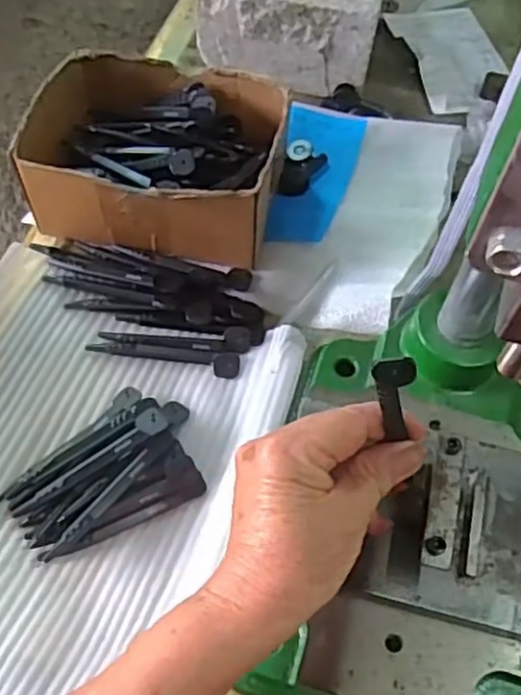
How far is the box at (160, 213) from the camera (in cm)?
49.1
